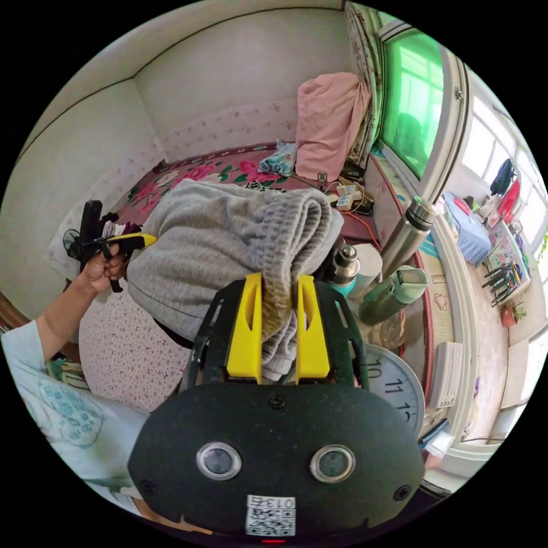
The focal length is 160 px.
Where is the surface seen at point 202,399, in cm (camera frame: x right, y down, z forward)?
(-2.5, 4.2, 4.3)

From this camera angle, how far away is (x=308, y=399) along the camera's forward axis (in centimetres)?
4.5

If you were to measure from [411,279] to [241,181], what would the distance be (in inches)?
53.43

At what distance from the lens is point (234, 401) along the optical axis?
4.4 centimetres

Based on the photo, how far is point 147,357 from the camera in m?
0.515

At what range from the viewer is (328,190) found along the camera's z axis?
907 millimetres

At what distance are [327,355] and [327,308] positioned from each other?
0.029 m

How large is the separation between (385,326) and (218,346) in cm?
44.7

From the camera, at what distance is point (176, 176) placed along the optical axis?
62.20 inches

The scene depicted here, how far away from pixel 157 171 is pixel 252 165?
1907 mm

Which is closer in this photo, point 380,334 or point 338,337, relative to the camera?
point 338,337

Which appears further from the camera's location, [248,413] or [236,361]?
[236,361]

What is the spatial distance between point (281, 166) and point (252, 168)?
35.6 cm

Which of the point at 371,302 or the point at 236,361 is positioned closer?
the point at 236,361

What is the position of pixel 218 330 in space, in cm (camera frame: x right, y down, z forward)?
(-2.8, 2.6, 7.6)

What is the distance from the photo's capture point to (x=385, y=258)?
42.0 centimetres

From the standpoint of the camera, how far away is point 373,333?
14.41 inches

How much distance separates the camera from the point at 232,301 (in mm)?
92

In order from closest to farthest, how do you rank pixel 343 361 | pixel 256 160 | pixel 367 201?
pixel 343 361, pixel 367 201, pixel 256 160

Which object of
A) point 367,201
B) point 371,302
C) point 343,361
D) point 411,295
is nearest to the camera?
point 343,361

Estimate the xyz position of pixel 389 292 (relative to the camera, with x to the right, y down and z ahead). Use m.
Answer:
(0.207, 0.024, 0.245)

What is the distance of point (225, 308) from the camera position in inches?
3.44

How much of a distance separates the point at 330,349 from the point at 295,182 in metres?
1.255
